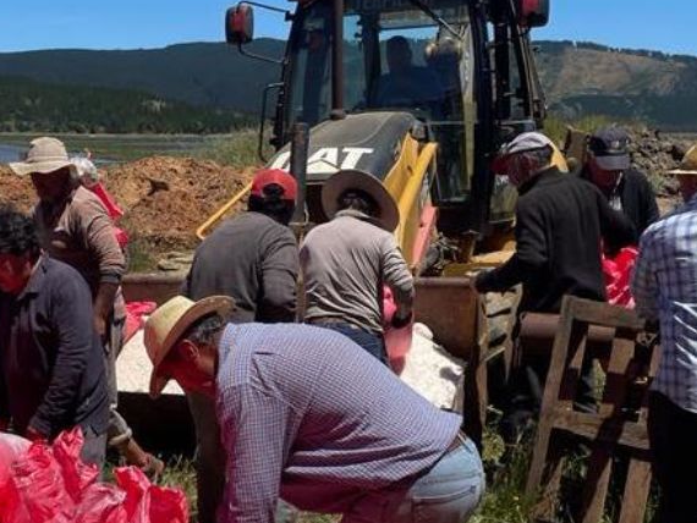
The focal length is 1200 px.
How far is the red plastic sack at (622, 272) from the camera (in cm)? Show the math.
Endpoints: (628, 245), (621, 306)
Physical size ~ 31.6 cm
Size in the image = sqrt((628 - 621)**2 + (306 - 245)**2) = 61 px
Depth = focal length * physical size / size in the image = 1200 * 31.6 / 61 = 621.6 cm
